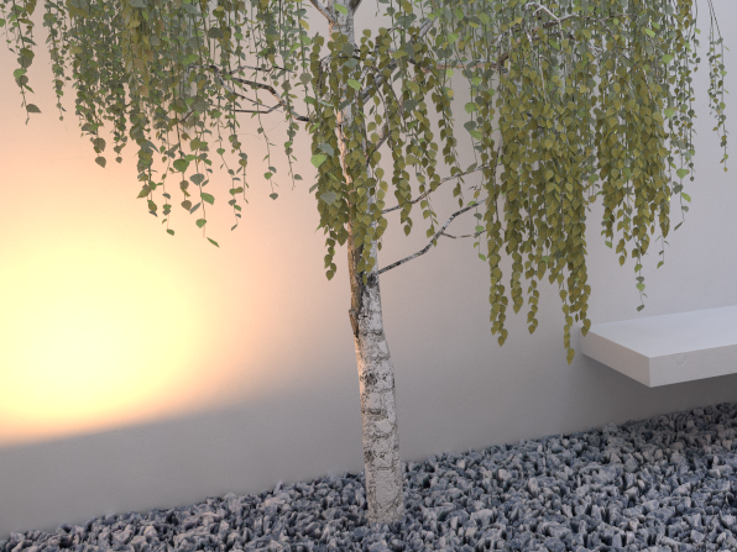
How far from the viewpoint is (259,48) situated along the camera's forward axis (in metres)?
3.72

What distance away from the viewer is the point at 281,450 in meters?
3.88

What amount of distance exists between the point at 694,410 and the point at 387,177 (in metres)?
1.52

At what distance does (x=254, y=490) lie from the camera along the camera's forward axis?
153 inches

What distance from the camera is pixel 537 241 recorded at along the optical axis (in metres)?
2.41

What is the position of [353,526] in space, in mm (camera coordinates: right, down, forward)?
(-27, 771, 3390)

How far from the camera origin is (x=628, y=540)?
289 centimetres

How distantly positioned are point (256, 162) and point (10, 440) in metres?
1.11

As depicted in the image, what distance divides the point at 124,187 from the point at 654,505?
196cm

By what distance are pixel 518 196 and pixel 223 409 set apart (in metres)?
1.71

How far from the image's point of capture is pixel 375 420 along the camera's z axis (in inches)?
130

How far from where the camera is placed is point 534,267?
12.9 feet

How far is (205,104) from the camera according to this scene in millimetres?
2494

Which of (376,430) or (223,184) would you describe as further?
(223,184)

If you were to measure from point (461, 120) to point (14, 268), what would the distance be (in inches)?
56.4

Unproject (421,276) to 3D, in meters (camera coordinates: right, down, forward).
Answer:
(0.18, 0.00, 3.88)

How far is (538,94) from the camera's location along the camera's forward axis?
235 cm

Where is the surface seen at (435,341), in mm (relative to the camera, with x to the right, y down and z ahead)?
(240, 238, 3913)

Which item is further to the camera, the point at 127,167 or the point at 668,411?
the point at 668,411

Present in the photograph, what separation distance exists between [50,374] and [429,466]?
1217 mm

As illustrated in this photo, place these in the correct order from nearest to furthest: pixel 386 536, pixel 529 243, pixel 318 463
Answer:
pixel 529 243 → pixel 386 536 → pixel 318 463

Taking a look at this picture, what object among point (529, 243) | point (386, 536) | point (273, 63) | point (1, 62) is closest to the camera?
point (529, 243)
